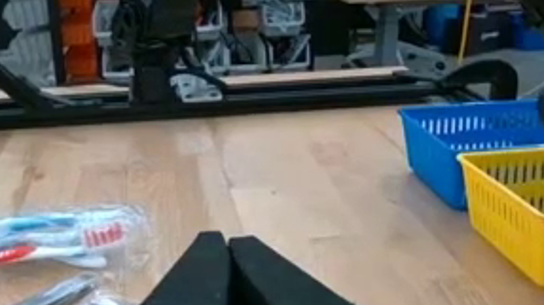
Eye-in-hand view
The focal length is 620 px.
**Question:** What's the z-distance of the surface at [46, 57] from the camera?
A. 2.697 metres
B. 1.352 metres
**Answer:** A.

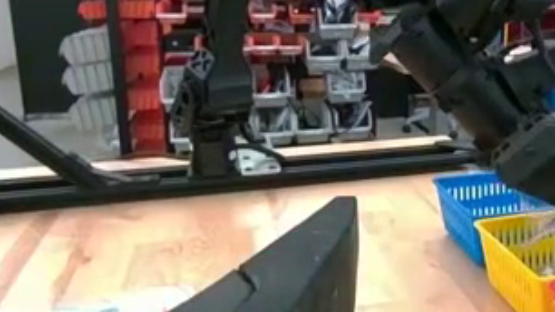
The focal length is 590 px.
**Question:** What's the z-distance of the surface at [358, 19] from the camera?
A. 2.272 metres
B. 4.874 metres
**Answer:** A.

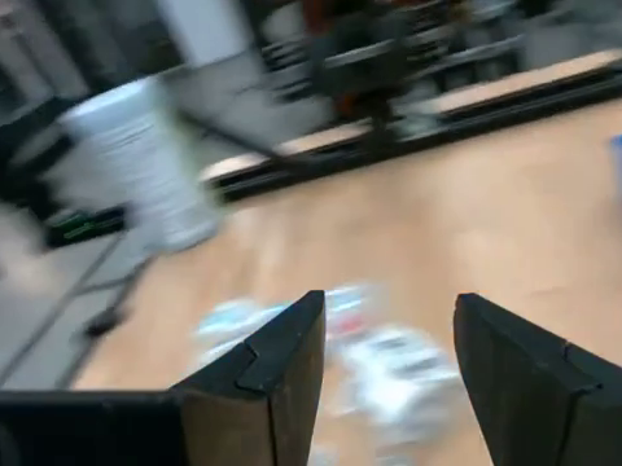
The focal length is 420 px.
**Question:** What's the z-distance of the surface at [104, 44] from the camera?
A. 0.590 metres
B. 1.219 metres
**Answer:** A.

